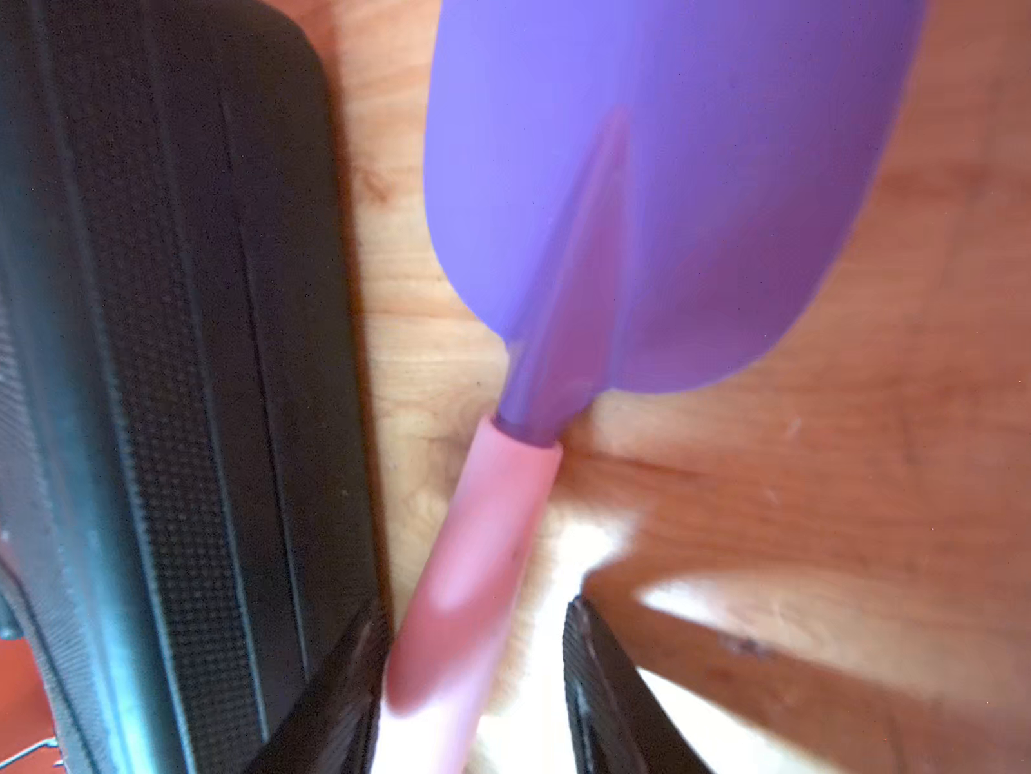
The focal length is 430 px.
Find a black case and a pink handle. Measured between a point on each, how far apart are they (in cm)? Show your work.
Black case: at (110, 264), depth ≈ 7.5 cm
Pink handle: at (458, 616), depth ≈ 8.2 cm
Offset across the image ≈ 8.5 cm
Depth offset = 8.2 - 7.5 = 0.7 cm
Total distance = √(offset across the image² + depth offset²) = √(8.5² + 0.7²) = 8.5 cm
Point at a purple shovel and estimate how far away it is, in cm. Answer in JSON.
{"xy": [655, 143], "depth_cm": 6.7}
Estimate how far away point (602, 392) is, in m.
0.08
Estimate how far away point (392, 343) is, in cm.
11.1
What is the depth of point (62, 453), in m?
0.07
